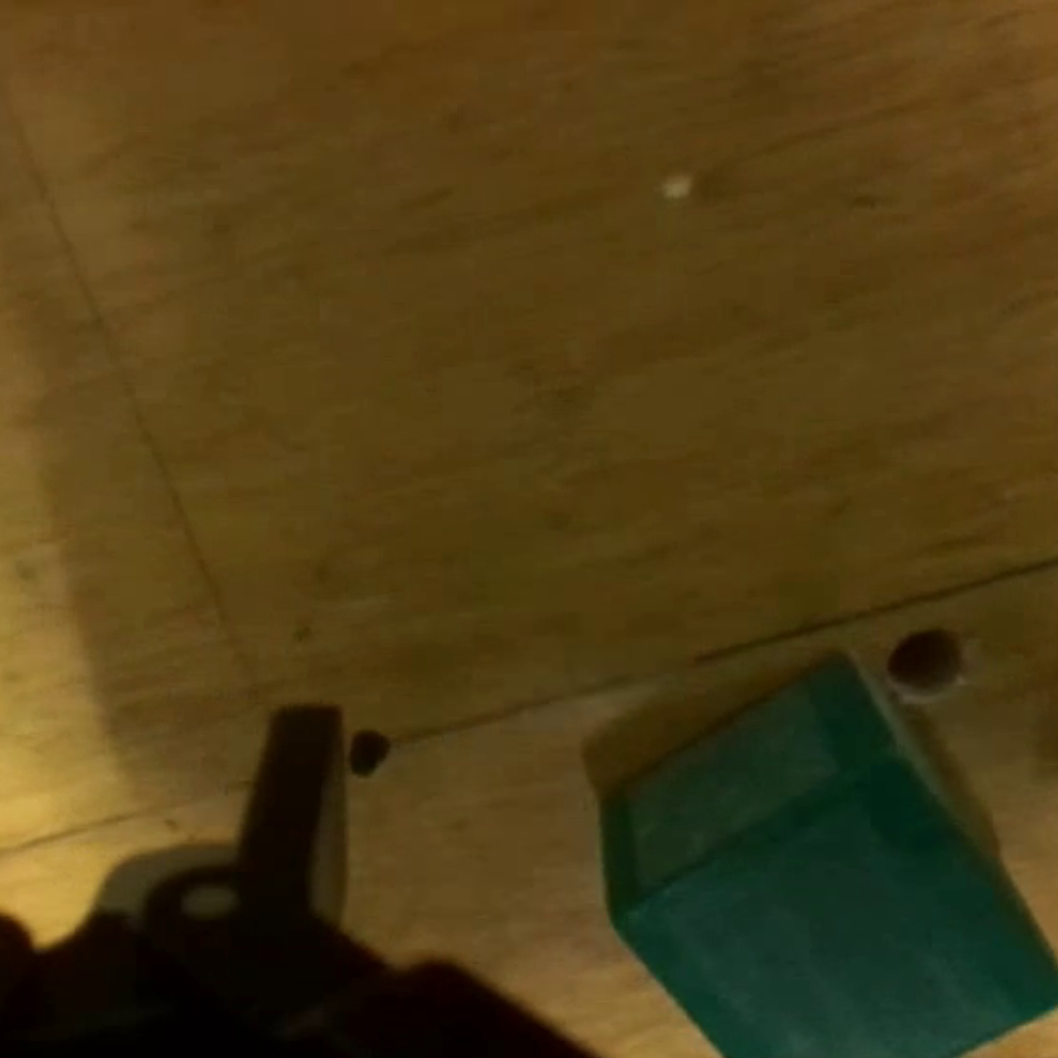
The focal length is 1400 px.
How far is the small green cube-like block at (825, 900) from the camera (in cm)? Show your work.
Actual size ≈ 3.5 cm
Opposite edges: (673, 992), (968, 816)
Size in the image = sqrt((968 - 673)^2 + (992 - 816)^2) = 344 px
Depth = focal length * actual size / size in the image = 1400 * 3.5 / 344 = 14.2 cm
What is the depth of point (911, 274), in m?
0.147
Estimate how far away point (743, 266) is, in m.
0.148
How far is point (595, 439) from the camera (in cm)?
15.5
